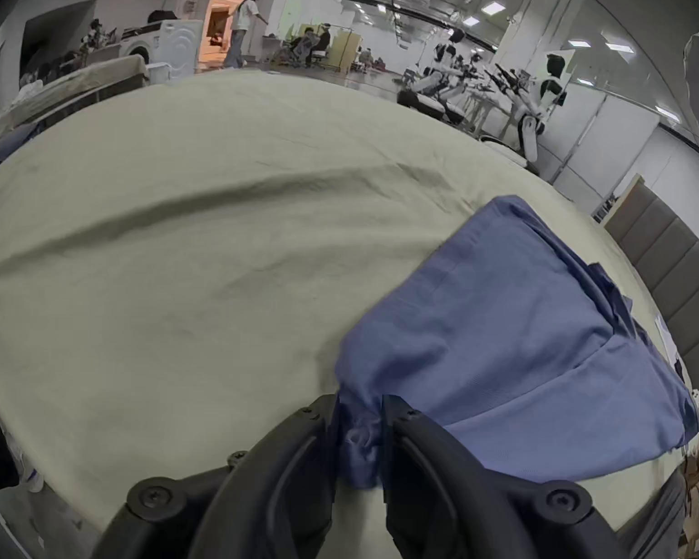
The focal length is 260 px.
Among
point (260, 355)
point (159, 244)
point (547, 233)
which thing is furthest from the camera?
point (547, 233)

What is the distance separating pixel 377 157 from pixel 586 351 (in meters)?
0.34

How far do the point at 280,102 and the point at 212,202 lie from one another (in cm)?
39.6

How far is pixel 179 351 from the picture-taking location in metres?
0.11

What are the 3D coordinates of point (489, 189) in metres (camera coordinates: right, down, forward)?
(0.243, -0.159, 0.390)

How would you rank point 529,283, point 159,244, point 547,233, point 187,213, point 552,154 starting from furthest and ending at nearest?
point 552,154 > point 547,233 > point 529,283 > point 187,213 > point 159,244

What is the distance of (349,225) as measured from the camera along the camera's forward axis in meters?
0.20

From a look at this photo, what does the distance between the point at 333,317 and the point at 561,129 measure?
174.22 inches

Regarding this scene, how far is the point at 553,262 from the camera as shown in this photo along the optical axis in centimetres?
27.9

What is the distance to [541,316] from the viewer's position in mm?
178

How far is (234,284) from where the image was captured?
138 mm

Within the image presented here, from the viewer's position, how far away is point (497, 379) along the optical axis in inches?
5.09

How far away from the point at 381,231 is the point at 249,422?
16.1cm

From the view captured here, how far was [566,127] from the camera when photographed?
2351mm

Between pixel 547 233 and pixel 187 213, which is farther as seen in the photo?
pixel 547 233

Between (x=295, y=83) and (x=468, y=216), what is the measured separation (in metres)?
0.73

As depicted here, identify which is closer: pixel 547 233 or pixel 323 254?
pixel 323 254

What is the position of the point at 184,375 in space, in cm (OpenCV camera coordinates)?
(-7.8, 4.4, 10.0)

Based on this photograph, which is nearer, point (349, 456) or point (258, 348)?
point (349, 456)

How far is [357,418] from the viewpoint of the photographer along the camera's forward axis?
10.1 cm

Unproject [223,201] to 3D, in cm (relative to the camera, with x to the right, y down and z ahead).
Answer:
(-9.7, -6.0, 17.7)

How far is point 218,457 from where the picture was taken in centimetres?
8.3

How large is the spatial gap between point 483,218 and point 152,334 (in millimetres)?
323
